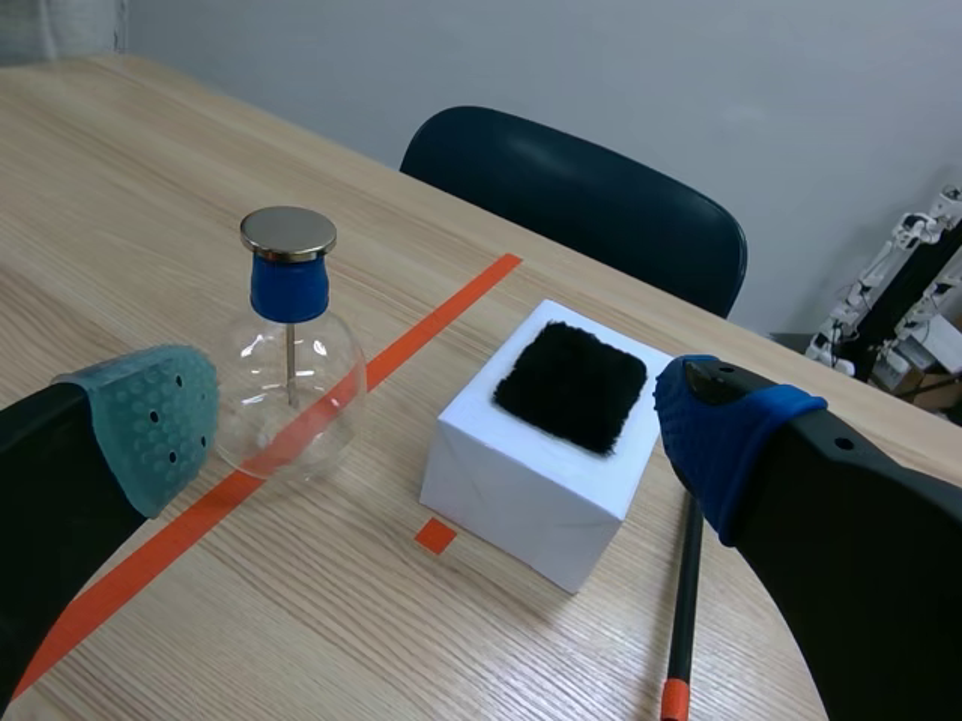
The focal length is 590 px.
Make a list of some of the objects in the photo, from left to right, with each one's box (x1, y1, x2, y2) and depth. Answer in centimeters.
1. clear glass flask: [216, 206, 367, 478]; 31.6 cm
2. dark blue chair: [400, 107, 747, 317]; 68.2 cm
3. white box: [421, 300, 670, 593]; 31.4 cm
4. black fur patch: [493, 321, 646, 455]; 35.7 cm
5. black stick: [661, 496, 703, 721]; 28.3 cm

